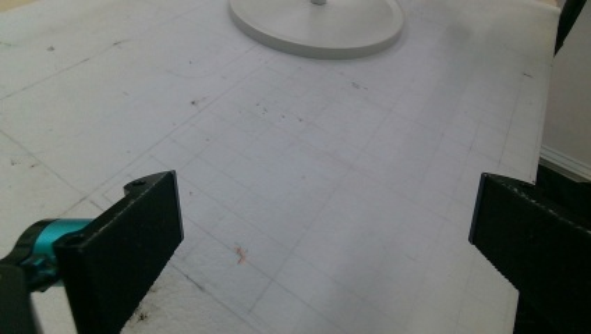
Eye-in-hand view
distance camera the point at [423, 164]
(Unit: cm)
23.2
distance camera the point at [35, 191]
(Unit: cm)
18.7
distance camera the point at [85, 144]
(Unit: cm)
21.4
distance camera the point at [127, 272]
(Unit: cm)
6.9
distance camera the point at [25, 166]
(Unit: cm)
19.7
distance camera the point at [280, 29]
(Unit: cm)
31.7
